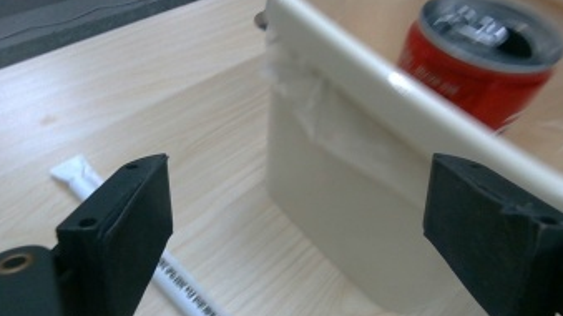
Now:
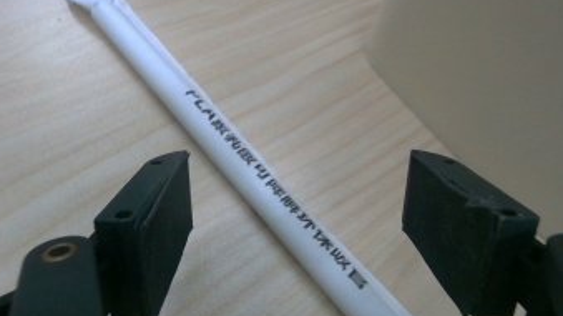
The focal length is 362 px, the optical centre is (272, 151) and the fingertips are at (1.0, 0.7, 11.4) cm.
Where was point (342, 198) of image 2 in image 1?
[248, 299]
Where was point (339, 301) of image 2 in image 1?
out of view
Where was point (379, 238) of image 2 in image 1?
out of view
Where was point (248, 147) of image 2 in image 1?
[182, 272]
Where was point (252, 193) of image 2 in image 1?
[184, 308]
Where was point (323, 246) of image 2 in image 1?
out of view
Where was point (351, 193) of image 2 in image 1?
[253, 295]
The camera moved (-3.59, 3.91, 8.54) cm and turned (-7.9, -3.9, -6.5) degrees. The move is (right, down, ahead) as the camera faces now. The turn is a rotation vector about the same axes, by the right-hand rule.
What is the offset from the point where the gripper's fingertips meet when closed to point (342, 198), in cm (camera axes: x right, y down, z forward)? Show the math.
Match in image 1: (248, 299)
Lens distortion: small
With the camera's turn undone = (248, 299) rotated by (7.9, 3.9, 6.5) degrees = (260, 241)
Disparity in x = 260 - 342 = -82 px
Pixels from centre = 260 - 272 = -12 px
Depth = (focal length * move right - pixels from centre * move ahead) / disparity = (362 * (-3.59) - (-12) * 8.54) / (-82) = (-1299.58 - (-102.48)) / (-82) = -1197.1 / (-82) = 14.6 cm
Right of the camera = (x - centre x) * depth / focal length = (342 - 272) * 14.6 / 362 = 2.8 cm
Down from the camera = (y - centre y) * depth / focal length = (198 - 151) * 14.6 / 362 = 1.9 cm
Offset = (right, down, depth) - fingertips = (2.8, 1.9, 14.6) - (1.0, 0.7, 11.4) = (1.8, 1.2, 3.2) cm
Is that point where the fingertips would close? no
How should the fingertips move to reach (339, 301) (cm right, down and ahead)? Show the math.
Match in image 1: out of view, so can't triangulate
Depth: about 12.0 cm
Right of the camera = (x - centre x) * depth / focal length = (339 - 272) * 12.0 / 362 = 2.2 cm
Down from the camera = (y - centre y) * depth / focal length = (301 - 151) * 12.0 / 362 = 5.0 cm
Offset = (right, down, depth) - fingertips = (2.2, 5.0, 12.0) - (1.0, 0.7, 11.4) = (1.2, 4.3, 0.6) cm
Is that point where the fingertips would close? no
